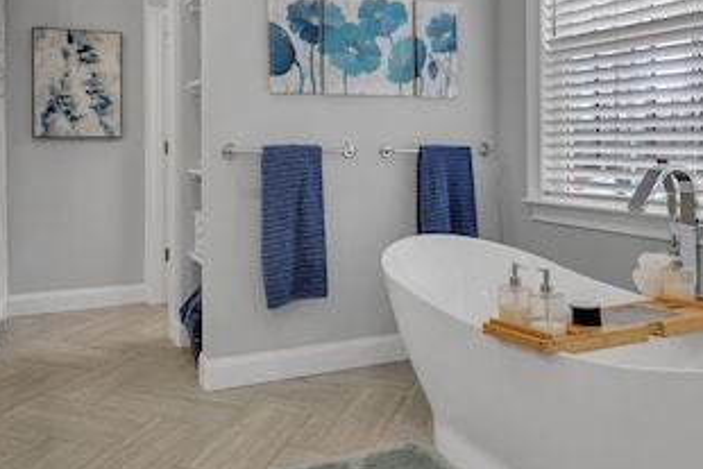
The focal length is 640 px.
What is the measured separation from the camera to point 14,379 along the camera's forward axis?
2.89m

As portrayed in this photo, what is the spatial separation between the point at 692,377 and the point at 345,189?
5.92ft

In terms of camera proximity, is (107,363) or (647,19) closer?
(647,19)

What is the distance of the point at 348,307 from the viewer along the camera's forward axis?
3.09 meters

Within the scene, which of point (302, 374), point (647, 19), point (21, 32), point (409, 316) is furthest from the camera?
point (21, 32)

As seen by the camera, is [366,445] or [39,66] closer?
[366,445]

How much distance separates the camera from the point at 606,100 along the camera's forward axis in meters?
2.76

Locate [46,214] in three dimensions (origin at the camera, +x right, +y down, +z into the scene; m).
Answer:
(-1.92, -0.13, 3.87)

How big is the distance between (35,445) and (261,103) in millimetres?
1577

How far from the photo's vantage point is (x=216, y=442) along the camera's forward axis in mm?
2381

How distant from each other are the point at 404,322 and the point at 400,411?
0.62 metres

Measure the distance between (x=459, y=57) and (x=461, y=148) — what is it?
0.46 m

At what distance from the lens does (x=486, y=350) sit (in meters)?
1.82

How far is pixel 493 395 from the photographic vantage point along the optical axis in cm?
186

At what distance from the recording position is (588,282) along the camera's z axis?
2407 millimetres

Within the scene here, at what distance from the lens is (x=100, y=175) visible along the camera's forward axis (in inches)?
157

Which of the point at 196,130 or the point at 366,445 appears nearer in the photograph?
the point at 366,445

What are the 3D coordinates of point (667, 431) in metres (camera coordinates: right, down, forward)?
(0.66, 0.40, 1.48)

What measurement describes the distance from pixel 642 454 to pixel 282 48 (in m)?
2.00

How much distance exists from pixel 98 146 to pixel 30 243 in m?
0.73

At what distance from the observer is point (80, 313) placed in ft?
12.9

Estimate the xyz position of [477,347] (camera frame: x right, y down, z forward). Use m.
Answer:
(0.34, 0.30, 1.85)

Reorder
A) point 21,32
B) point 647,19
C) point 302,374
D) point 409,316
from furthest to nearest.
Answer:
point 21,32 > point 302,374 > point 647,19 > point 409,316
